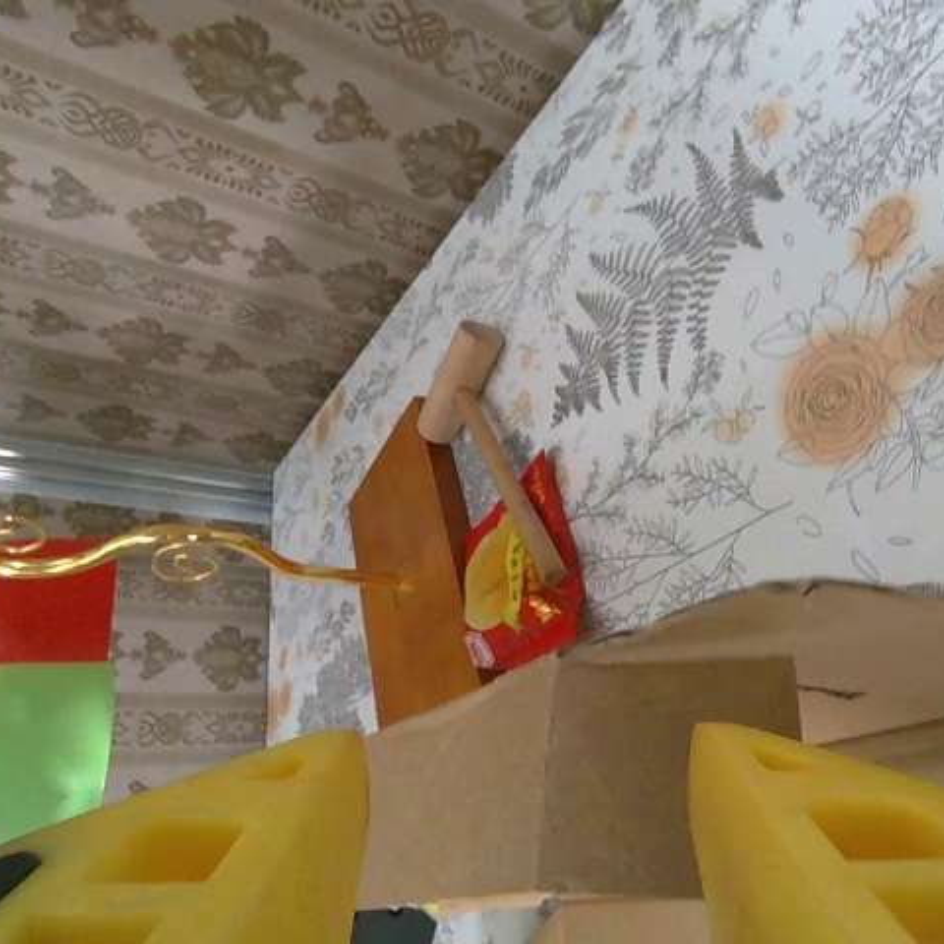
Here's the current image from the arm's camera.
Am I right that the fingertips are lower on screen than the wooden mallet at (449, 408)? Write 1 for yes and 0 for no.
1
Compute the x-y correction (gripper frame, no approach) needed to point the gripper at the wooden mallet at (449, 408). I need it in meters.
left by 0.039; down by 0.086
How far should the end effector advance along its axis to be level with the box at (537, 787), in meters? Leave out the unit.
0.015
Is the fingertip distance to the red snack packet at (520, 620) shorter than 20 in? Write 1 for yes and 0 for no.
1
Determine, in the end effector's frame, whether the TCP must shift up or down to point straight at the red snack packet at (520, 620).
down
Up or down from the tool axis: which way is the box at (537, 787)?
down
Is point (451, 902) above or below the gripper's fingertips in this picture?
below
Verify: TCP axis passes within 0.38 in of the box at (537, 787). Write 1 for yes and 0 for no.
0
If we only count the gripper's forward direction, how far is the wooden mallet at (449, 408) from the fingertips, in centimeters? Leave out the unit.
35.7
